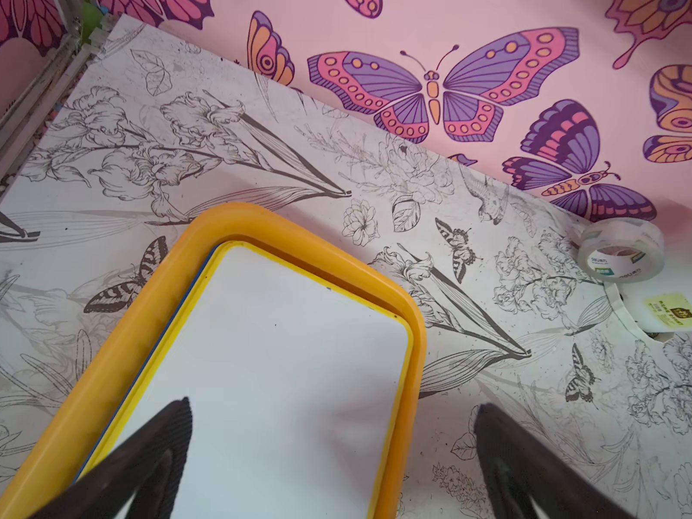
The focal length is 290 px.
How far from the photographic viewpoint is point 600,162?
493 mm

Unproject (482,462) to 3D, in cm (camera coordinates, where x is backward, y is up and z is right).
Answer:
(-9.6, -6.1, 4.3)

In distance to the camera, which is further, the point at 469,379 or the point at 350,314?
the point at 469,379

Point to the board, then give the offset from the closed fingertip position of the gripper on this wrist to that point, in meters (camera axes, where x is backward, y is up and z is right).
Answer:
(284,358), offset (-0.172, -0.037, -0.053)

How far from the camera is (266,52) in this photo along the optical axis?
1.313 ft

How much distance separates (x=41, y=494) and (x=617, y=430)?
26.42 inches

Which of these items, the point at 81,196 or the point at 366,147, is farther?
the point at 366,147

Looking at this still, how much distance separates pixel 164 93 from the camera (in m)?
0.34

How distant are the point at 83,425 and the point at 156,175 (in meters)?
0.23

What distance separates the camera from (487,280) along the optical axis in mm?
452

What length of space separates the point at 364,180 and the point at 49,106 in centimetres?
37.2

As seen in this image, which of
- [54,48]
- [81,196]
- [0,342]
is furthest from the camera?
[54,48]

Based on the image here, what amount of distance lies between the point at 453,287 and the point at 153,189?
0.40 metres

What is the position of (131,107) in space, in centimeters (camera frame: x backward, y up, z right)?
(-32.3, 16.4, -24.8)

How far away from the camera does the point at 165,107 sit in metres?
0.34

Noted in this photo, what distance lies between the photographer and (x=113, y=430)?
0.699 feet

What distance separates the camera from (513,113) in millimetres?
436

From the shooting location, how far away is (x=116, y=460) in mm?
67
